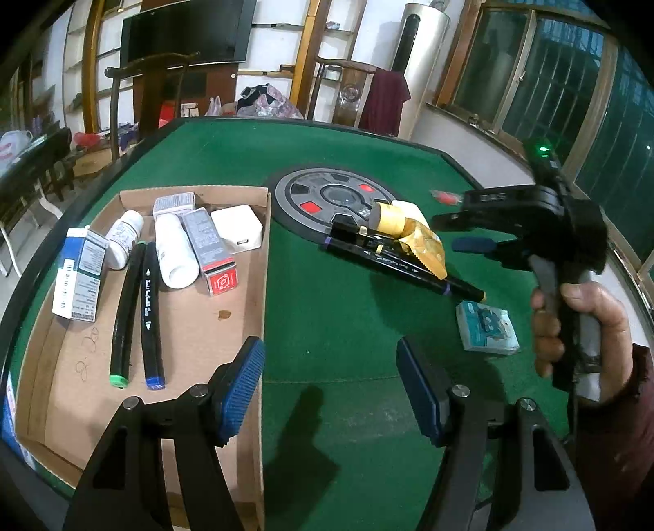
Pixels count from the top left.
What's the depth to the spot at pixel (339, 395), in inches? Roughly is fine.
Close to 7 inches.
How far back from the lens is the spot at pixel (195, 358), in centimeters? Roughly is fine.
Close to 16 centimeters.
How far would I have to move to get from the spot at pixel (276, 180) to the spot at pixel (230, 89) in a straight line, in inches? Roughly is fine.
They're about 79 inches apart.
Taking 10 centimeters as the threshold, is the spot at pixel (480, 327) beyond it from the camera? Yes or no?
yes
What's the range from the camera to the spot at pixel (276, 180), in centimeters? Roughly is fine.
About 36 centimeters.
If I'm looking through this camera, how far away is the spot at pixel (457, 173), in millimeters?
610 millimeters.
